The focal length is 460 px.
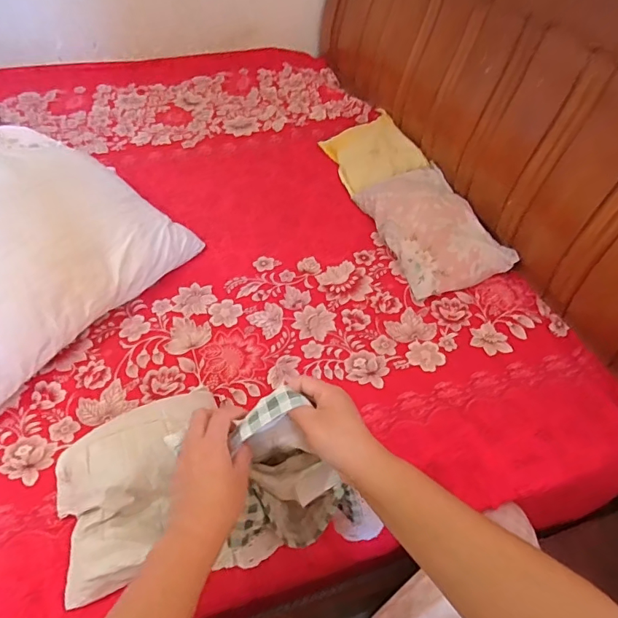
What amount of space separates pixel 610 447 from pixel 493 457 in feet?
0.667

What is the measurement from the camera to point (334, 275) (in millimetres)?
1021

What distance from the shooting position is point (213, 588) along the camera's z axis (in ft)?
2.000

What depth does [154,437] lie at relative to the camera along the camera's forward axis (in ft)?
2.128

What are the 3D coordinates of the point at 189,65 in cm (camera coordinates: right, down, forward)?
(-43.5, -88.4, 167.9)

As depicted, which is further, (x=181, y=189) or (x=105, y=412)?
(x=181, y=189)

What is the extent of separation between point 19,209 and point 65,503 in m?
0.520

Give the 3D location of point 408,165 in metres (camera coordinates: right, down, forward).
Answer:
(0.263, -0.380, 1.223)

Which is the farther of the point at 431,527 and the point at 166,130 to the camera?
the point at 166,130

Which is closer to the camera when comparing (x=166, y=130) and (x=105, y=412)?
(x=105, y=412)

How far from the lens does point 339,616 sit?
1.064 m

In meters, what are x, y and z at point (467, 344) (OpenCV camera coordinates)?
(0.305, 0.068, 0.891)

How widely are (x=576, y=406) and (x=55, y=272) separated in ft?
3.045

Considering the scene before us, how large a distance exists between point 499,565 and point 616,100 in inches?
28.82

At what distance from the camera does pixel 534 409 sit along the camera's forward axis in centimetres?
76.1

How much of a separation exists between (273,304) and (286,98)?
94.4 cm

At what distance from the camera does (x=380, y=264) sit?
1043 mm

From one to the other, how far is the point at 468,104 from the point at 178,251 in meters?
0.742

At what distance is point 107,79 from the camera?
1603 mm

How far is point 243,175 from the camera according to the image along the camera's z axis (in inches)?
50.97

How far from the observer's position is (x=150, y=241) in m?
0.972

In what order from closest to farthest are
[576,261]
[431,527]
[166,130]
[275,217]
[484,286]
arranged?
1. [431,527]
2. [576,261]
3. [484,286]
4. [275,217]
5. [166,130]

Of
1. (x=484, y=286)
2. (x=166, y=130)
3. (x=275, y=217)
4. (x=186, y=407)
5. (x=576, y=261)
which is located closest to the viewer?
(x=186, y=407)
